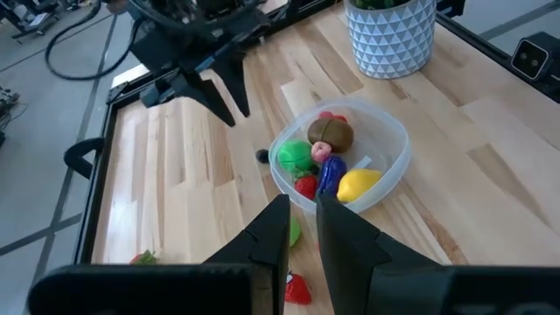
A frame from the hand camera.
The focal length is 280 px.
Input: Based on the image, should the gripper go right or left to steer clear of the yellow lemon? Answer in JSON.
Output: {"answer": "left"}
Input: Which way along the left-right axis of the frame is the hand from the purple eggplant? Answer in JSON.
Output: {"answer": "left"}
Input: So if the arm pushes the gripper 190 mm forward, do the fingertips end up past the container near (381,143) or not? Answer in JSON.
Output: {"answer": false}
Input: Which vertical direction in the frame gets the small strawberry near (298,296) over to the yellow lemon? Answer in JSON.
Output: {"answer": "up"}
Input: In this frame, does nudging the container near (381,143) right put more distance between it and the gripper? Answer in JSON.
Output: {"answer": true}
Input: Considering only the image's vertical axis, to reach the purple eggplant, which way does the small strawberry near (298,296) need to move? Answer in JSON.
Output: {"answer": "up"}
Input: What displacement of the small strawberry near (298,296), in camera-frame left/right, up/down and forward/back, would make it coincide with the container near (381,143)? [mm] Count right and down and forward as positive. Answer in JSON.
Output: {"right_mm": 127, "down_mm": -177, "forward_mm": 100}
